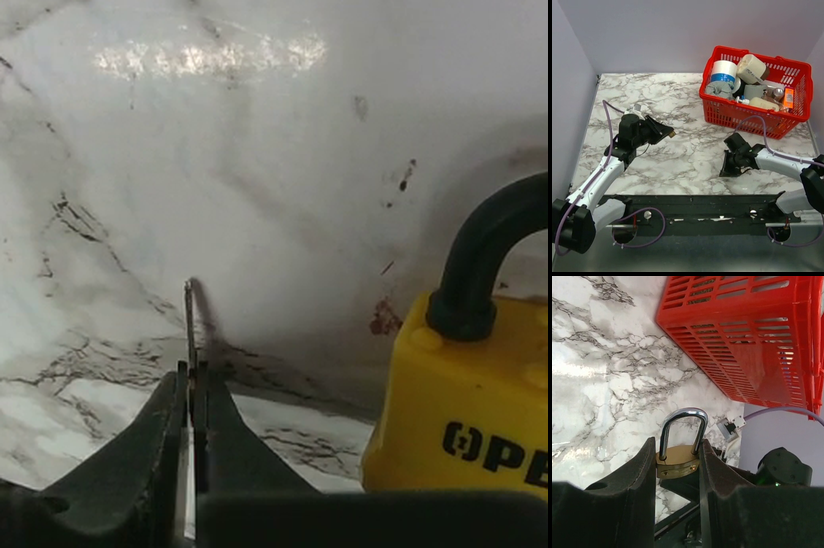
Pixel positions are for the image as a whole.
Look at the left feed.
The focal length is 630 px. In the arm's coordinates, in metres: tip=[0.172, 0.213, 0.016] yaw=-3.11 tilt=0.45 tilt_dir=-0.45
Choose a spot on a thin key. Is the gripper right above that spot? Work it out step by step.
Thin key: pixel (189, 313)
Going straight down, the gripper lands at: (203, 371)
Gap right in the picture ~ -0.002 m
Gap up in the picture ~ 0.019 m
Picture right, in the arm's axes = (cos(yaw), sin(yaw)) = (cos(-3.11), sin(-3.11)) = (-1.000, -0.032)
Picture up, in the arm's axes = (-sin(yaw), cos(yaw)) = (0.032, -1.000)
Move = gap right * picture right + gap up * picture up = -0.002 * (-1.000, -0.032) + 0.019 * (0.032, -1.000) = (0.003, -0.019) m
Goal = tip + move = (0.172, 0.213) + (0.003, -0.019) = (0.175, 0.194) m
Distance to move = sqrt(0.003**2 + (-0.019)**2) = 0.019 m
Lined up (within 0.02 m)? 0.019 < 0.02, so yes
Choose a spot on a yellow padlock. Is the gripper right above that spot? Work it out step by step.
Yellow padlock: pixel (534, 435)
Going straight down, the gripper lands at: (203, 371)
Gap right in the picture ~ 0.066 m
Gap up in the picture ~ 0.036 m, after correcting for the viewing angle (in raw pixels, the point is below the landing spot)
Picture right, in the arm's axes = (cos(yaw), sin(yaw)) = (cos(-3.11), sin(-3.11)) = (-1.000, -0.032)
Picture up, in the arm's axes = (-sin(yaw), cos(yaw)) = (0.032, -1.000)
Move = gap right * picture right + gap up * picture up = 0.066 * (-1.000, -0.032) + 0.036 * (0.032, -1.000) = (-0.065, -0.038) m
Goal = tip + move = (0.172, 0.213) + (-0.065, -0.038) = (0.107, 0.175) m
Distance to move = sqrt((-0.065)**2 + (-0.038)**2) = 0.075 m
Lined up (within 0.02 m)? 0.075 >= 0.02, so no
